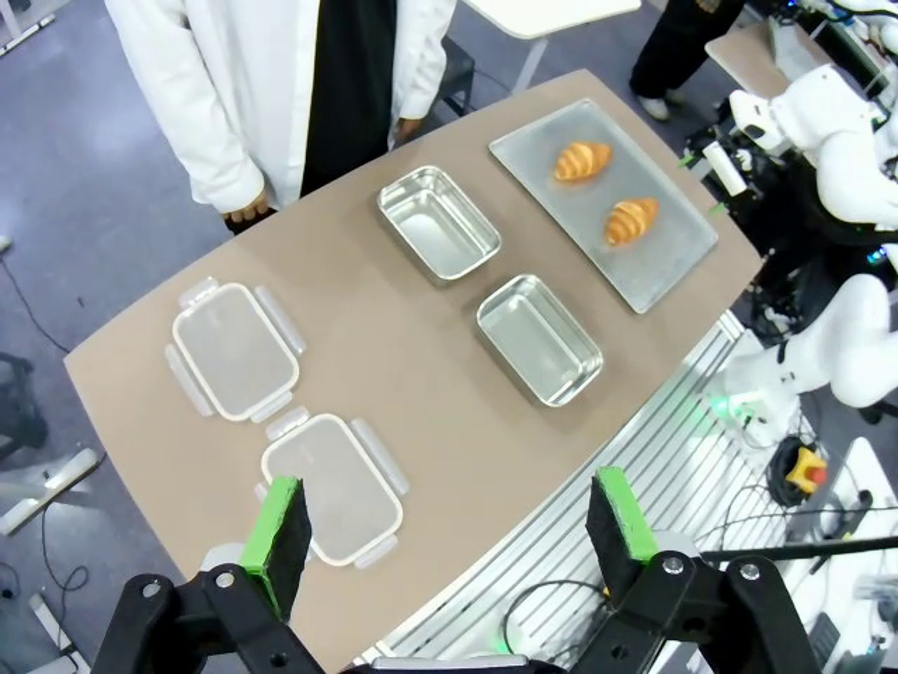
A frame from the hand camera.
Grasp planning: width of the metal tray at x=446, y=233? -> Best guess: 121 mm.
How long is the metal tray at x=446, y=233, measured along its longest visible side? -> Approximately 185 mm.
